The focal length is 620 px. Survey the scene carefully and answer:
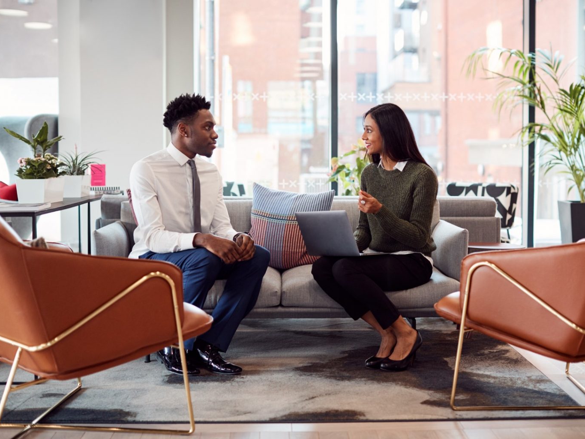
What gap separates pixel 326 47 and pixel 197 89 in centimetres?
133

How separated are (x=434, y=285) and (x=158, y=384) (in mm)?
1290

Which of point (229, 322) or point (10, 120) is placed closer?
point (229, 322)

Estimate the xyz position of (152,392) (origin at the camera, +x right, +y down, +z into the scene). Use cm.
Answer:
(-55, 67, 244)

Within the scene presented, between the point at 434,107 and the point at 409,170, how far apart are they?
11.3 ft

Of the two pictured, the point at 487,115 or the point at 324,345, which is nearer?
the point at 324,345

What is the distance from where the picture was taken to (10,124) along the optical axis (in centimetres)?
562

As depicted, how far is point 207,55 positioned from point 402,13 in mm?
1949

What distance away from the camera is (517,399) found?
91.5 inches

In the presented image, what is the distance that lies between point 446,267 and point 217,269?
1129mm

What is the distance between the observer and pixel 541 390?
2429 millimetres

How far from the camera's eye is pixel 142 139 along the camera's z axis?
5.35 meters

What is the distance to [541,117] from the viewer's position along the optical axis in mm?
6178

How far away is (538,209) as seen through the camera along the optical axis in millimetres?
6198

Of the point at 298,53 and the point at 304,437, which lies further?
the point at 298,53

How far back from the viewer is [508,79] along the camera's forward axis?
6.04 m

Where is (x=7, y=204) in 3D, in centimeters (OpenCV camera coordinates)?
(-134, -7, 298)

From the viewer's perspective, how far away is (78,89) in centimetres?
536

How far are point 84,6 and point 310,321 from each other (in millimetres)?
3369

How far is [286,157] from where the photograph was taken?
617cm

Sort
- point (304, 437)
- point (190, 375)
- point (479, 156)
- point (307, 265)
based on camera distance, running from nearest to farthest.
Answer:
point (304, 437) → point (190, 375) → point (307, 265) → point (479, 156)

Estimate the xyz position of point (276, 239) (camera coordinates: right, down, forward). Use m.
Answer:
(-0.08, 0.11, 3.23)

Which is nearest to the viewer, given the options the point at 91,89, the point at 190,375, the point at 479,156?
the point at 190,375
